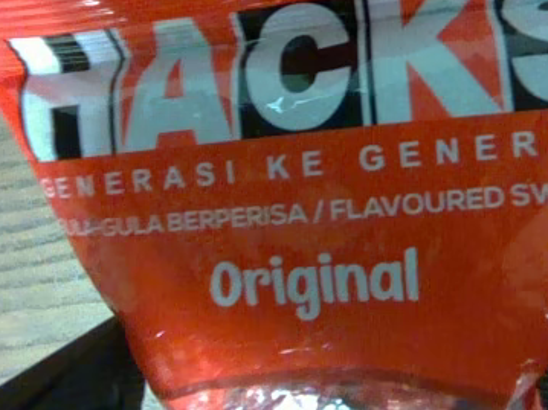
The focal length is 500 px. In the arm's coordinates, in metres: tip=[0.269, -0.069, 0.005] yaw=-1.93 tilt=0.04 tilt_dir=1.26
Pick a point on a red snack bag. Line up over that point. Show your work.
Red snack bag: pixel (347, 99)
Spot straight below the gripper: (339, 354)
Offset right in the picture ~ 0.001 m
Offset up in the picture ~ 0.052 m
Picture right, in the arm's axes = (cos(yaw), sin(yaw)) = (cos(-1.93), sin(-1.93)) = (-0.352, -0.936)
Picture up, in the arm's axes = (-sin(yaw), cos(yaw)) = (0.936, -0.352)
Move = offset right * picture right + offset up * picture up = 0.001 * (-0.352, -0.936) + 0.052 * (0.936, -0.352) = (0.048, -0.019) m
Goal = tip + move = (0.269, -0.069) + (0.048, -0.019) = (0.317, -0.088) m
Distance to move = sqrt(0.048**2 + (-0.019)**2) = 0.052 m
Lined up before the move (within 0.02 m)? 0.052 >= 0.02, so no
